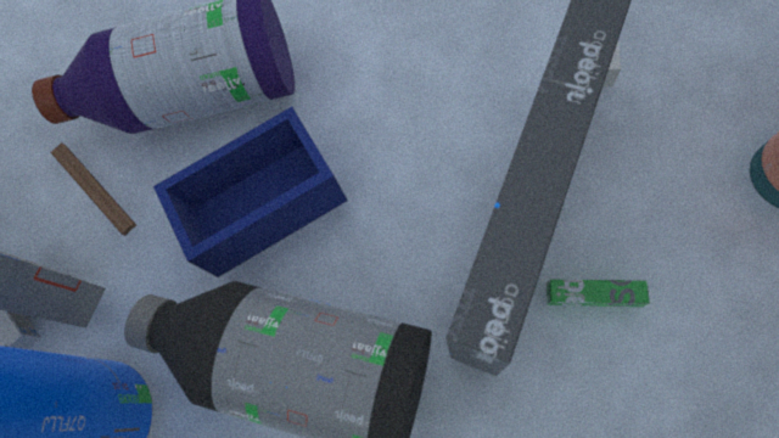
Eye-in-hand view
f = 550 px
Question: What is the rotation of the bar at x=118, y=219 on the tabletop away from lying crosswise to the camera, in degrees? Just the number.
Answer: 44

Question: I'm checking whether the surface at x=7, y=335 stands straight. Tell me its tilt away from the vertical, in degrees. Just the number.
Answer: 89

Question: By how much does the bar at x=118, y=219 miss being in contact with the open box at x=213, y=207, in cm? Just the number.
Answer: 3.4

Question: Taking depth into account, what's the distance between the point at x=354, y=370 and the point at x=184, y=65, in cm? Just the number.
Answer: 20.7

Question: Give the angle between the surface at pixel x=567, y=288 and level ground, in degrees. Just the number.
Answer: 0

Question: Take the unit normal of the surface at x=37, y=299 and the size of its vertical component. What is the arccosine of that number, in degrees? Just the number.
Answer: 90

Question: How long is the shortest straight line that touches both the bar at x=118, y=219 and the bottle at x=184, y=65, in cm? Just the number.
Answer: 2.0

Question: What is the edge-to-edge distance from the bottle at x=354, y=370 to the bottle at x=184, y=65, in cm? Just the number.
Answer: 11.4

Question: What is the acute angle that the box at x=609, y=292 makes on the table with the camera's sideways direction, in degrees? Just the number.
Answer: 2

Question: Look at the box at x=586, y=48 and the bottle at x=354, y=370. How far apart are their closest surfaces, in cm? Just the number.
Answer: 1.2

